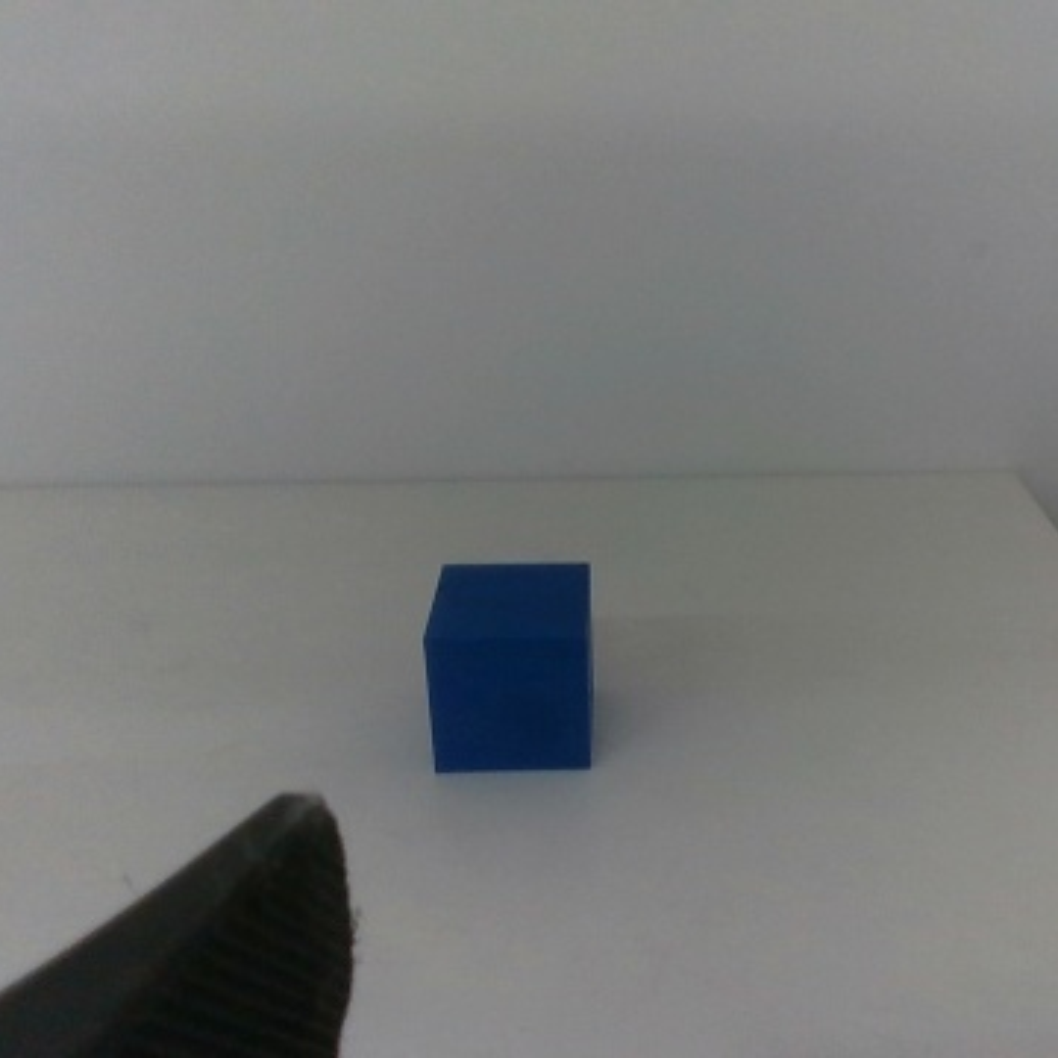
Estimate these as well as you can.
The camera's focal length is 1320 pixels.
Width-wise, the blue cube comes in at 1.9 inches.
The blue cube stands 2.0 inches high.
